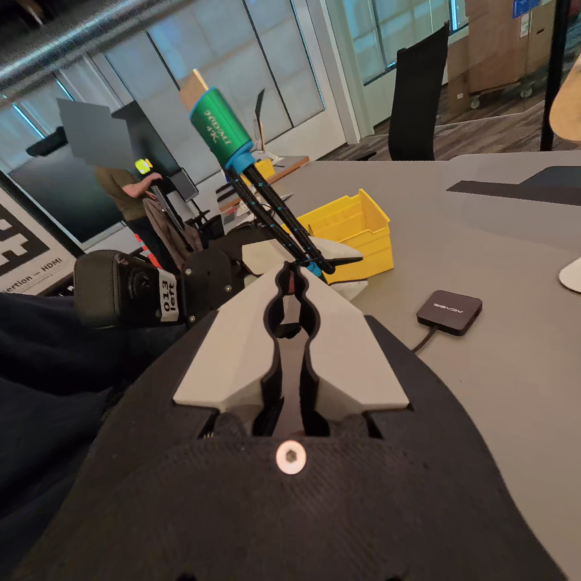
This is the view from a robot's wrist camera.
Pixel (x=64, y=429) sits 0.237 m from the camera.
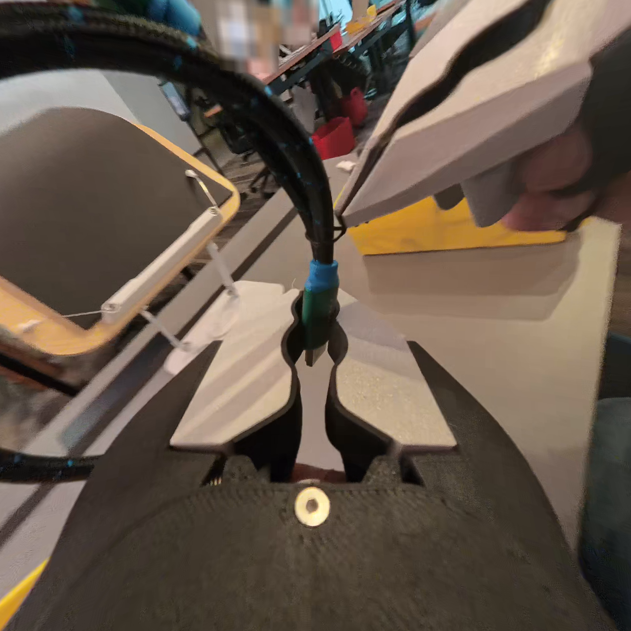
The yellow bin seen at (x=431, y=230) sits 0.386 m from the camera.
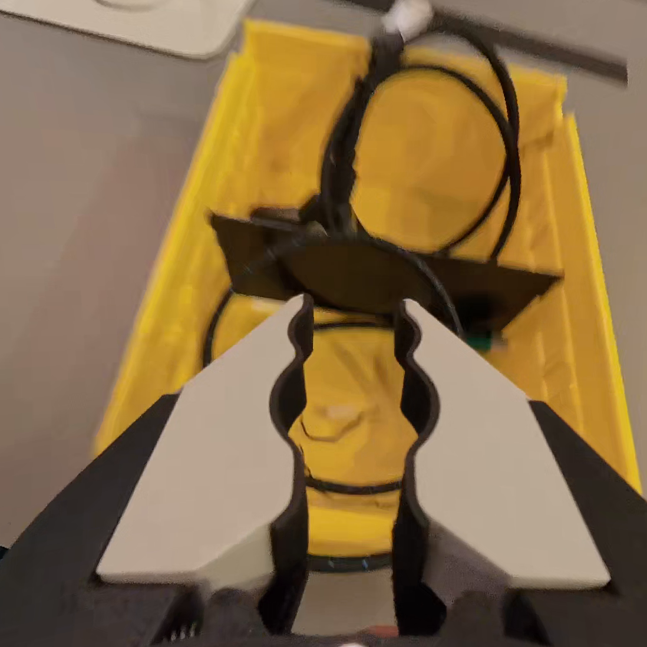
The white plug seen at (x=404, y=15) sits 0.301 m from the camera.
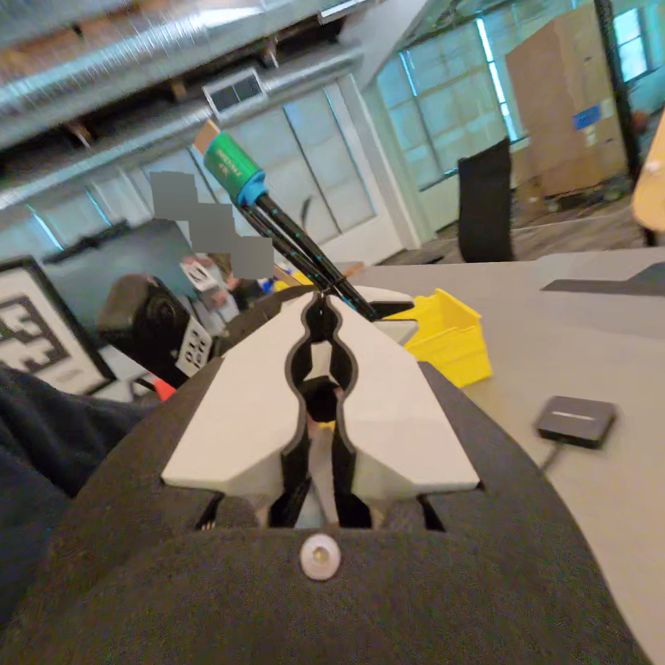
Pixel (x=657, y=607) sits 0.223 m from the camera.
